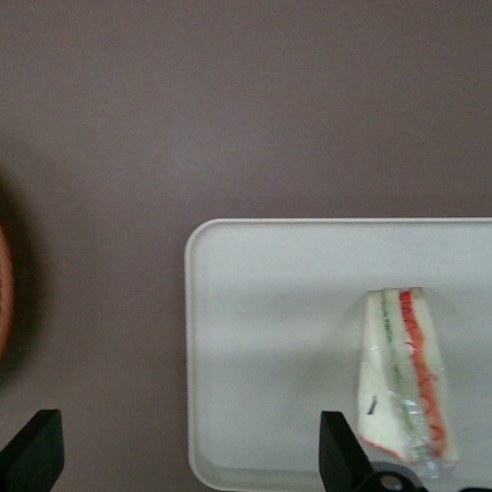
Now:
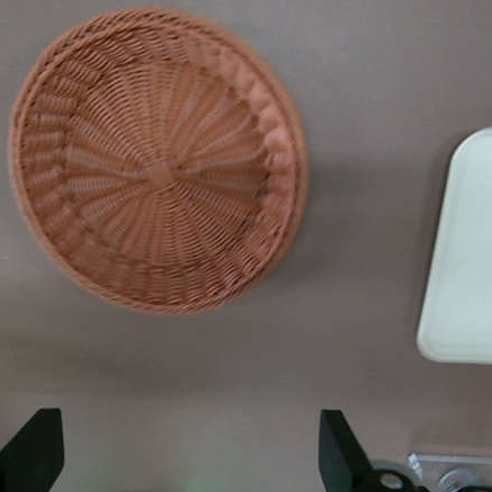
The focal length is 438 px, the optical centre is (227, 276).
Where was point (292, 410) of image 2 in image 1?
out of view
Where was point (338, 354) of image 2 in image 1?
[105, 480]
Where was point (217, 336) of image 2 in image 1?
out of view
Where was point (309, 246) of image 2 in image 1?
[54, 348]
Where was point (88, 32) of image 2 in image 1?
out of view
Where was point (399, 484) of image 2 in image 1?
on the gripper
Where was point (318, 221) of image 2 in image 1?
[60, 320]
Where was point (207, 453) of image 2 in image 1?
out of view
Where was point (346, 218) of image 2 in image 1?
[89, 318]
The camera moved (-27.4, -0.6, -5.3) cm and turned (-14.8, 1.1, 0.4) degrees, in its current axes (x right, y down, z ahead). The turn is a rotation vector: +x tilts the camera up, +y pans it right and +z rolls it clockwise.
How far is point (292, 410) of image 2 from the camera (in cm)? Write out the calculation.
In image 1: out of view, so can't triangulate
Estimated depth: about 58.4 cm
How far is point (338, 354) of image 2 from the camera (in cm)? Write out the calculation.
In image 1: (105, 480)
Lens distortion: small
Corrected for the turn = (105, 480) rotated by (14.8, -1.1, -0.4) degrees = (107, 356)
Shift in x = 107 - 338 = -231 px
Pixels from centre = 107 - 227 = -120 px
Depth = (focal length * move right - pixels from centre * move ahead) / shift = (438 * (-27.4) - (-120) * (-5.3)) / (-231) = (-12001.2 - 636) / (-231) = -12637.2 / (-231) = 54.7 cm
